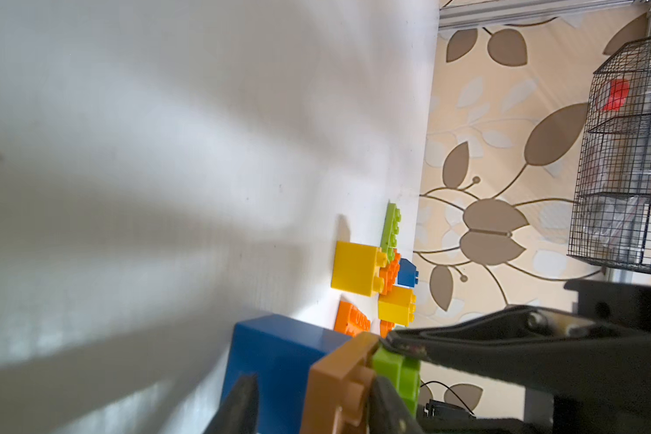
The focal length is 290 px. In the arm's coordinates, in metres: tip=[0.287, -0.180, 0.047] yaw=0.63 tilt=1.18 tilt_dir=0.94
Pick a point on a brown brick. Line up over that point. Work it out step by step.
Brown brick: at (333, 418)
Where the gripper would land: (285, 381)
Gap right in the picture ~ -0.021 m (measured in the arm's xy plane; from this camera angle, the point appears right of the landing spot)
Gap up in the picture ~ 0.013 m (measured in the arm's xy plane; from this camera angle, the point appears below the landing spot)
Picture right, in the arm's axes = (cos(yaw), sin(yaw)) = (cos(0.63), sin(0.63)) = (0.808, 0.589)
Picture up, in the arm's axes = (-sin(yaw), cos(yaw)) = (-0.589, 0.808)
Move = gap right * picture right + gap up * picture up = -0.021 * (0.808, 0.589) + 0.013 * (-0.589, 0.808) = (-0.025, -0.002) m
New position = tip + move = (0.287, -0.180) + (-0.025, -0.002) = (0.262, -0.182) m
Distance to move = sqrt((-0.025)**2 + (-0.002)**2) = 0.025 m
Already lined up (within 0.02 m)? 0.025 >= 0.02, so no
